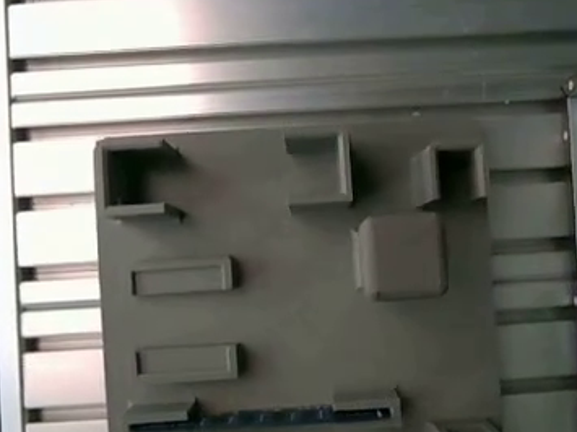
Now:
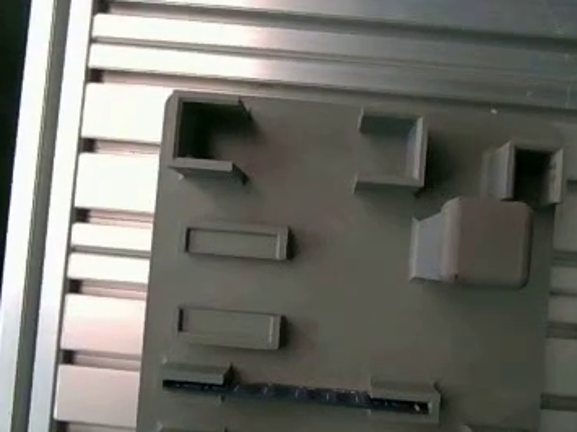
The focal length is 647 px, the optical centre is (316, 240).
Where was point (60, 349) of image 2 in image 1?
[25, 409]
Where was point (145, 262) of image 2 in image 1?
[96, 310]
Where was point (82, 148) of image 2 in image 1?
[18, 208]
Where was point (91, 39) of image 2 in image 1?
[11, 99]
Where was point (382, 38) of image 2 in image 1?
[297, 58]
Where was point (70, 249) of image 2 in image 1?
[21, 308]
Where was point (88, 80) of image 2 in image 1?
[14, 140]
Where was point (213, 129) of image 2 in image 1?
[145, 169]
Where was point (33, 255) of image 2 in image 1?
out of view
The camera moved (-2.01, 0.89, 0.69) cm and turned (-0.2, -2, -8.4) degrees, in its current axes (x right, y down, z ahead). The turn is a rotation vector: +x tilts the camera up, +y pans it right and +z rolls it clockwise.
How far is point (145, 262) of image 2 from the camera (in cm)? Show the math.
Same point in image 1: (96, 310)
Lens distortion: small
Corrected for the turn = (96, 310) rotated by (0.2, 2, 8.4) degrees = (113, 276)
Shift in x = 113 - 145 = -32 px
Pixels from centre = 113 - 316 = -203 px
Depth = (focal length × move right - pixels from centre × move ahead) / shift = (647 × (-2.01) - (-203) × 0.69) / (-32) = (-1300.47 - (-140.07)) / (-32) = -1160.4 / (-32) = 36.3 cm
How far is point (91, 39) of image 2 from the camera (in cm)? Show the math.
Same point in image 1: (11, 99)
Lens distortion: small
Corrected for the turn = (11, 99) rotated by (0.2, 2, 8.4) degrees = (61, 58)
Shift in x = 61 - 91 = -30 px
Pixels from centre = 61 - 316 = -255 px
Depth = (focal length × move right - pixels from centre × move ahead) / shift = (647 × (-2.01) - (-255) × 0.69) / (-30) = (-1300.47 - (-175.95)) / (-30) = -1124.52 / (-30) = 37.5 cm
